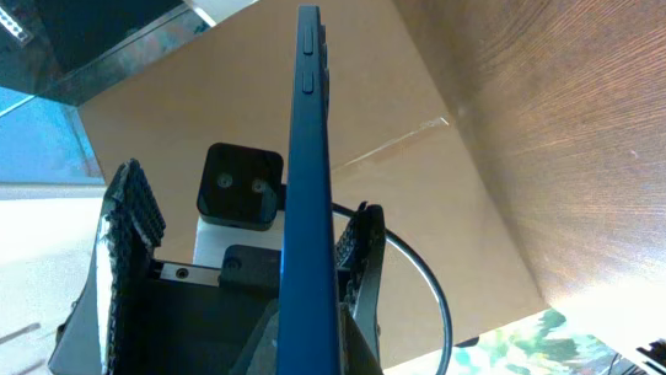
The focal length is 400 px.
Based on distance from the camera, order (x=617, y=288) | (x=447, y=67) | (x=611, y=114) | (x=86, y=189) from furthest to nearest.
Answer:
(x=86, y=189) → (x=447, y=67) → (x=617, y=288) → (x=611, y=114)

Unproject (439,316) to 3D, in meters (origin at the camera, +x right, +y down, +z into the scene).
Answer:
(0.210, 0.255, 0.807)

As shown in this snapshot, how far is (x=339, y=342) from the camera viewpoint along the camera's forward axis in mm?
63

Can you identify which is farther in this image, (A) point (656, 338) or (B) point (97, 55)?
(B) point (97, 55)

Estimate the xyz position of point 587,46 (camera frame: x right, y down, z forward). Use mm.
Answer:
(194, -108, 305)

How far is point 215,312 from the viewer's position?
0.168 meters

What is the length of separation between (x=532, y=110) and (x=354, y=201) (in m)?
0.441

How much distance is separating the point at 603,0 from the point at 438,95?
0.538 m

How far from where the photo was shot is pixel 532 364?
8.803 ft

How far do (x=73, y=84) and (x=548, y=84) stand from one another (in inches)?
42.99

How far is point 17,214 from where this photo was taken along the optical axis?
1646 mm

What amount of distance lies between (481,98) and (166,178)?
69.3 cm

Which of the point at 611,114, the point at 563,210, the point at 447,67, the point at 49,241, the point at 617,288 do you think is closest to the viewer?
the point at 611,114

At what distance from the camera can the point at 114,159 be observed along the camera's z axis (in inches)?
37.15

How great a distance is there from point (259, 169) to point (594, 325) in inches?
23.06

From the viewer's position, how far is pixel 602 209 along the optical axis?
1.316 ft

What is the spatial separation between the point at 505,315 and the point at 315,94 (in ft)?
2.675

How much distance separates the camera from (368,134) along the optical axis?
2.704 ft

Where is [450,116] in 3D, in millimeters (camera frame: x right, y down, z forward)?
(233, -142, 798)

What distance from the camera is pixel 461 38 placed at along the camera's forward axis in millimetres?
550

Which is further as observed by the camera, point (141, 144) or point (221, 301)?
point (141, 144)

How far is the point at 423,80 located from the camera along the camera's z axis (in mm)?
805

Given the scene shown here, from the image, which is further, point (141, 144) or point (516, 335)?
point (516, 335)
